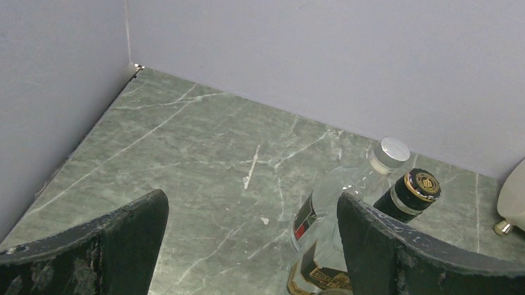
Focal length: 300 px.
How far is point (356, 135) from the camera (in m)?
0.665
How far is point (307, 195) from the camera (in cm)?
53.6
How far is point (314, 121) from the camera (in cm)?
66.2
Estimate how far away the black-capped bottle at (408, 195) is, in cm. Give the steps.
Actual size: about 2.8 cm
Endpoints: (395, 182), (422, 210)
Size in pixels = sqrt((422 - 395)^2 + (210 - 182)^2) = 39 px
Depth = focal length * actual size / size in pixels = 300 * 2.8 / 39 = 21.5 cm
